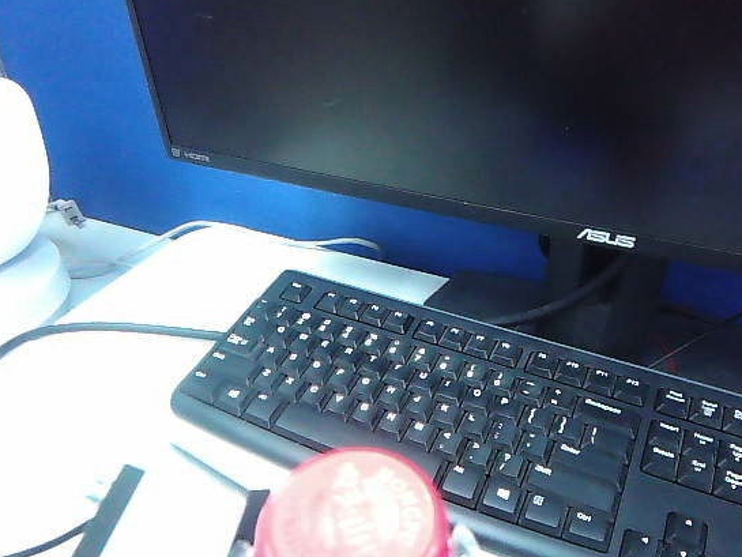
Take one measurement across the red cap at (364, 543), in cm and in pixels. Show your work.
True size ≈ 2.8 cm
Edge pixels: (256, 543), (448, 543)
Size in pixels = 448 - 256 = 192 px
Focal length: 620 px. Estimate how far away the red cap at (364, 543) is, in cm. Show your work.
Depth = focal length * true size / size in pixels = 620 * 2.8 / 192 = 9.0 cm
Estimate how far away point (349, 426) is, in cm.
38.9
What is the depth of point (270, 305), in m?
0.475
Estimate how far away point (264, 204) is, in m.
0.637
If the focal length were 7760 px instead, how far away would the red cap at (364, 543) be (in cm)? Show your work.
Depth = focal length * true size / size in pixels = 7760 * 2.8 / 192 = 113.2 cm
